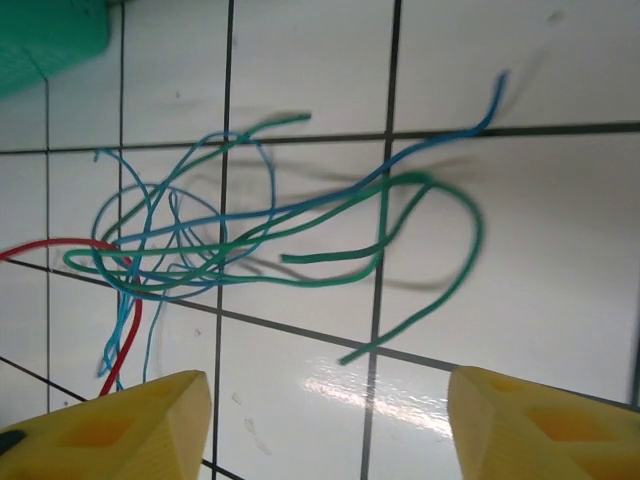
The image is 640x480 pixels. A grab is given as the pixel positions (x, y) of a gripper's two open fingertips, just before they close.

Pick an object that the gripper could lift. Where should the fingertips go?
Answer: [[166, 230], [170, 308]]

